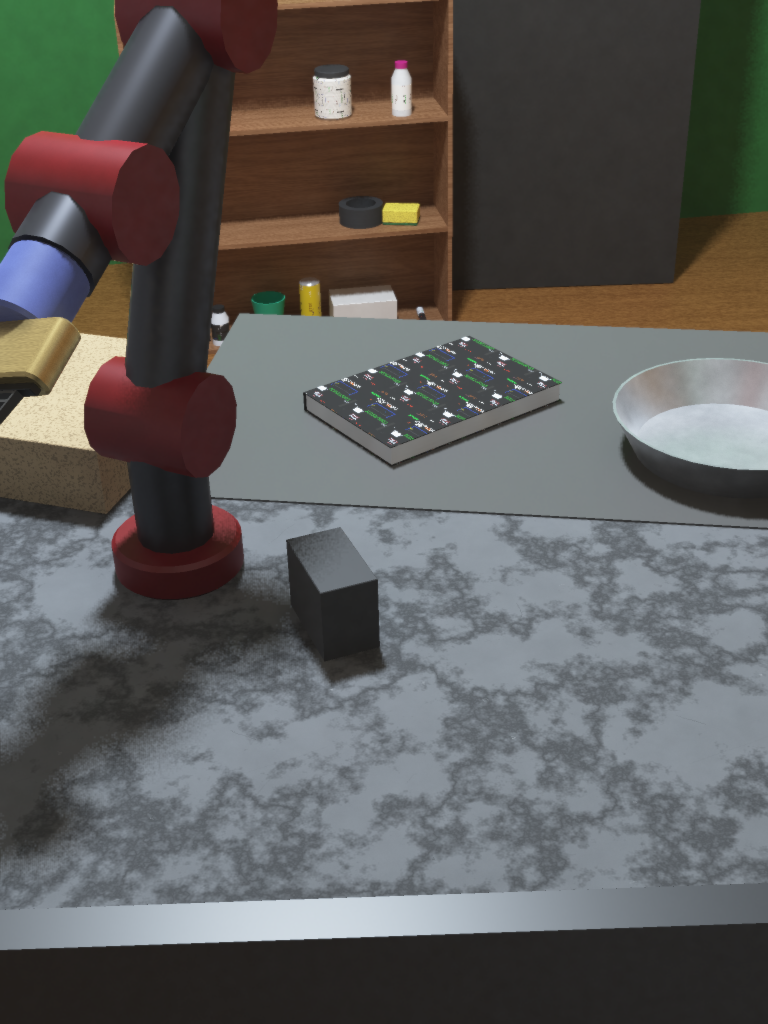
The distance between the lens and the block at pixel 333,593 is 1.03 meters.
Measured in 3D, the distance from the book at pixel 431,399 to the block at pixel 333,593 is 0.42 meters.
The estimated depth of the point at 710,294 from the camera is 3.61 meters.
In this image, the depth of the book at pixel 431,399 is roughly 1.39 meters.
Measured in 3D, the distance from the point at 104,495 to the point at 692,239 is 3.09 meters.
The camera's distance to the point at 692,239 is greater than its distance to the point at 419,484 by 2.69 meters.
